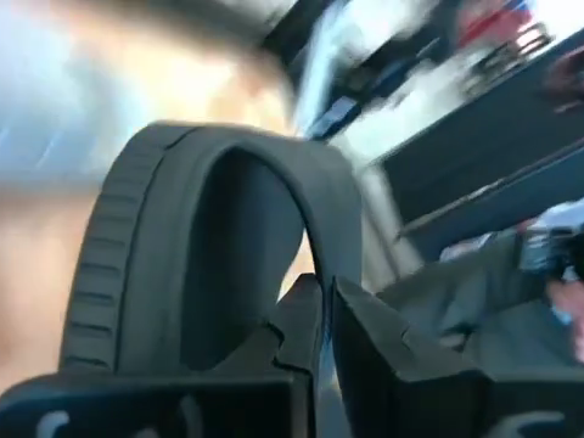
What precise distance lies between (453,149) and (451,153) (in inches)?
0.90

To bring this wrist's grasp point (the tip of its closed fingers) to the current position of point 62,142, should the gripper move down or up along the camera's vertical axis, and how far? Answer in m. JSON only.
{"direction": "up", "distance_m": 0.069}

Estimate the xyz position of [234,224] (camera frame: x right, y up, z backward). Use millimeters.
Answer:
(-23, -2, -156)

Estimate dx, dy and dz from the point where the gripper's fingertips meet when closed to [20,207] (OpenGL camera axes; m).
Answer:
(-0.159, 0.026, -0.104)

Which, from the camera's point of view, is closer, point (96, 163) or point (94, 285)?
point (94, 285)

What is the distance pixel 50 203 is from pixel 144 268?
0.168 m

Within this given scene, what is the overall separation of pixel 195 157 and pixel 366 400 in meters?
0.076

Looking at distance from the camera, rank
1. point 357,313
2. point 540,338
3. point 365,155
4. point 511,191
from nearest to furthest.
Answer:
point 357,313 < point 540,338 < point 511,191 < point 365,155

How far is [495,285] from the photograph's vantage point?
2.503ft

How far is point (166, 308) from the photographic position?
9.6cm

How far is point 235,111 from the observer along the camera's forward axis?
38.9 centimetres

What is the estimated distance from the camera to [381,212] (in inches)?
80.02

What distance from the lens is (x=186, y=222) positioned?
0.337ft

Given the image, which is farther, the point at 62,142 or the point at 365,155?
the point at 365,155

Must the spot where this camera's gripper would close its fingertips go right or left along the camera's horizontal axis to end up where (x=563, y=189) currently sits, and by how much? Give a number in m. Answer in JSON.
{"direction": "right", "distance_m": 1.036}

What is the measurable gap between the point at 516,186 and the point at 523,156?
0.127 metres

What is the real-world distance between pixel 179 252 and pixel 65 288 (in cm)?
15.0

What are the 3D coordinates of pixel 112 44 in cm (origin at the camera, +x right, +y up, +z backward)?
(-14.5, 14.1, -31.4)

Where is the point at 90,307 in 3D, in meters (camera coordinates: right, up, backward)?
(-0.047, -0.021, -0.091)

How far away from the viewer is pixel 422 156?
193.4 cm

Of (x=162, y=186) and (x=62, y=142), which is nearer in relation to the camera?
(x=162, y=186)

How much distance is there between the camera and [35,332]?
193mm

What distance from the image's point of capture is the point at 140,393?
34mm

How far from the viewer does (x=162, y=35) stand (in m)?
0.362

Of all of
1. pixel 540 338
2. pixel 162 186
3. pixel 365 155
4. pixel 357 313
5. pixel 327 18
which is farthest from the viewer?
pixel 365 155

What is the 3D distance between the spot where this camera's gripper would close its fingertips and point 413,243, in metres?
1.890

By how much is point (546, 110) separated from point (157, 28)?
1.690m
